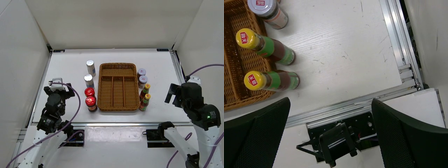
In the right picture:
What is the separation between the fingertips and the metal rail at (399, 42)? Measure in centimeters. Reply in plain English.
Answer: Right now, the metal rail at (399, 42) is 37.3 cm from the gripper tips.
